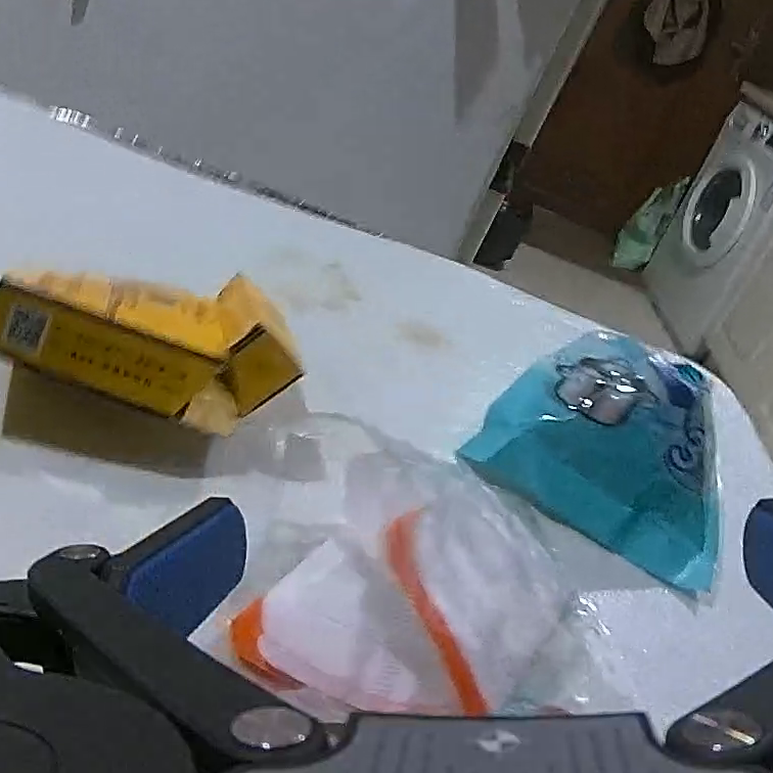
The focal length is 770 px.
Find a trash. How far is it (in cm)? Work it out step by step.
Position in the image: (602, 433)
Edge pixels: (517, 380), (717, 495)
Apparent span = sqrt((717 - 517)^2 + (495 - 380)^2) = 231 px
Real span: about 9.2 cm
Depth = focal length * real span / apparent span = 770 * 9.2 / 231 = 30.7 cm
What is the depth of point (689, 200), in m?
2.789
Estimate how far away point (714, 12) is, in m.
2.788
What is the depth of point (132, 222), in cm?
32.2
